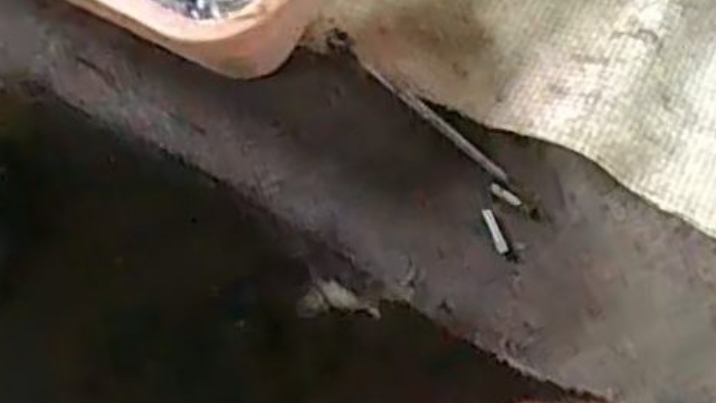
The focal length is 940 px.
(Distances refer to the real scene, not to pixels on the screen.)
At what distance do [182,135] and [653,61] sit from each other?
5.44 inches

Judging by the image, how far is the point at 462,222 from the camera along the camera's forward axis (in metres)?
0.261

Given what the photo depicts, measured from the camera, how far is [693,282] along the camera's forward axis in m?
0.245

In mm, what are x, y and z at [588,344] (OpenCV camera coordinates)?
(59, 37, 241)

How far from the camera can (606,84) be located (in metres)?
0.257

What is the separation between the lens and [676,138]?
257 millimetres

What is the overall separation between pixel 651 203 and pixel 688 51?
49mm

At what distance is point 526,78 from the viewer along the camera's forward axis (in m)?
0.270

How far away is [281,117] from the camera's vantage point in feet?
0.914

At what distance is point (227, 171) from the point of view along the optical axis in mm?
278

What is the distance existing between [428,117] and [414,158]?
0.013 metres

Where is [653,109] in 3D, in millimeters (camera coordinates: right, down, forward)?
(84, -26, 257)

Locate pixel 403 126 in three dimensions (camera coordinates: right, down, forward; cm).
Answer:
(1.4, -2.2, 27.3)

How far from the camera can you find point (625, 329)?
23.7 centimetres

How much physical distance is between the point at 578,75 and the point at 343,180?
0.241ft

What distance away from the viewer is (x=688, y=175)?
0.254 meters
